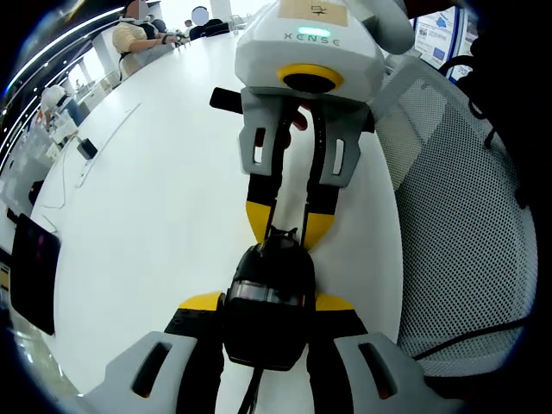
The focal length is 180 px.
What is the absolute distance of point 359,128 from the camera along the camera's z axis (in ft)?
0.357

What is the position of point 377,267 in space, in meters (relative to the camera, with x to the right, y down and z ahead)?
(0.113, 0.063, 0.165)

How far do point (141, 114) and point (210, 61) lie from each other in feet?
1.176

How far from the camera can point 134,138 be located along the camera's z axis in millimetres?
287

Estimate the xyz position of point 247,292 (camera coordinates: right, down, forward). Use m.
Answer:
(-0.011, 0.040, 0.080)

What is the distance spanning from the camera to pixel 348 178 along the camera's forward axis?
128 millimetres

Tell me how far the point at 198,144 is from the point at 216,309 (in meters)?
0.244

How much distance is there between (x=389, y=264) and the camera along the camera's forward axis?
16.5cm

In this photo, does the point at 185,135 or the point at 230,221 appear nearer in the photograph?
the point at 230,221

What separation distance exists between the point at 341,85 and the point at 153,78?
842 millimetres

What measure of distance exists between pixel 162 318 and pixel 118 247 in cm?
11.9

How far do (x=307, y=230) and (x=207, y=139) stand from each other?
0.211 meters

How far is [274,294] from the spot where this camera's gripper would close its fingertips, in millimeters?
40

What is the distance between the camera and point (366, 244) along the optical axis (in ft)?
0.581

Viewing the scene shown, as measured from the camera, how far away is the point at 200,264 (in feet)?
0.568

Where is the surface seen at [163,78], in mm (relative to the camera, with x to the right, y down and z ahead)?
(-407, -488, 460)

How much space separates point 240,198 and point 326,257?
115mm

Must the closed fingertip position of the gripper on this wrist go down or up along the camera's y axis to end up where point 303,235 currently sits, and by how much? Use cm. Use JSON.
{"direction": "up", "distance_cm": 3.5}

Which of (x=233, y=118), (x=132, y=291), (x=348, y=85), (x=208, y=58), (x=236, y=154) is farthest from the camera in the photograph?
(x=208, y=58)

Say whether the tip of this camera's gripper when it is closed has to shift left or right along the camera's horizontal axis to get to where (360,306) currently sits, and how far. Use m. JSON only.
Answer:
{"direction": "right", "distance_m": 0.085}

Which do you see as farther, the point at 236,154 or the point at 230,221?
the point at 236,154

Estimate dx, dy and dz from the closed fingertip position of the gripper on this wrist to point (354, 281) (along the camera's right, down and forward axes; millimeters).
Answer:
(81, 15, 45)

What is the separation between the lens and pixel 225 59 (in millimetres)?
476

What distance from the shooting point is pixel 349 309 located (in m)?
0.080

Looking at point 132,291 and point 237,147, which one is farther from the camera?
point 237,147

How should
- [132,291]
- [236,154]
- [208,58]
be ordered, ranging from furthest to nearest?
[208,58] → [236,154] → [132,291]

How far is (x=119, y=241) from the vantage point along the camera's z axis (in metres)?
0.184
